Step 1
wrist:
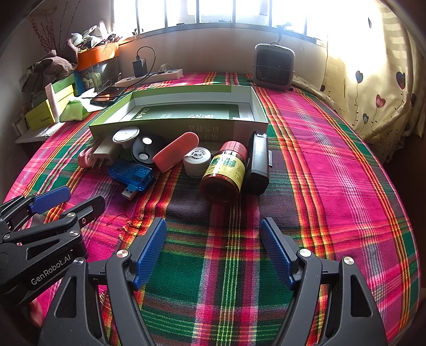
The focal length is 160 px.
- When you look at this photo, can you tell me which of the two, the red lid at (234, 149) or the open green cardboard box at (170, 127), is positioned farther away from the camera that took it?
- the open green cardboard box
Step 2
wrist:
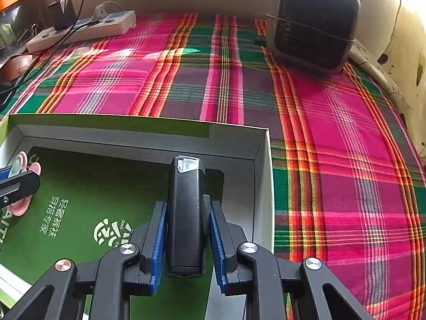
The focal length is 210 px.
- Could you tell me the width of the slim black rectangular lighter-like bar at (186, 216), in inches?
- around 0.9 inches
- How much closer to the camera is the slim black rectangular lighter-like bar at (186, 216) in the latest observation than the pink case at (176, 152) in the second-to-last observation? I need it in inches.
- 1.8 inches
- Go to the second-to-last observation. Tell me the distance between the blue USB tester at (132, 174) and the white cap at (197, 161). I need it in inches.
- around 2.5 inches
